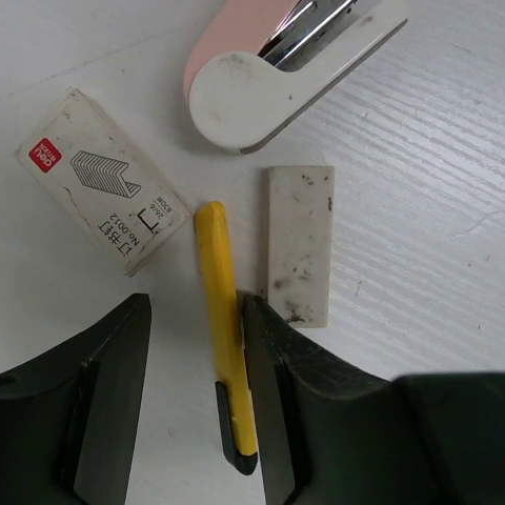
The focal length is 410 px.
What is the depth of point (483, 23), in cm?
12.7
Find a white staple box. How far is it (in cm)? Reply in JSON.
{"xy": [103, 196], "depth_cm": 13.3}
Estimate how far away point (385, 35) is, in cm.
10.7
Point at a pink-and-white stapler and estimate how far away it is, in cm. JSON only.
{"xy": [278, 58], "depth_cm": 11.5}
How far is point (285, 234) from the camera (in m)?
0.131
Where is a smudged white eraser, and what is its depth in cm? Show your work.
Pixel: (302, 244)
Opposite edges: (269, 246), (330, 247)
Apparent size = √((330 − 269)² + (247 − 246)²) = 61 px
Actual size ≈ 2.0 cm
Depth = focal length × actual size ÷ apparent size = 410 × 2.0 ÷ 61 = 13.4 cm
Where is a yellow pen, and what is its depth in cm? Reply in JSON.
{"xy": [221, 327], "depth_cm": 14.8}
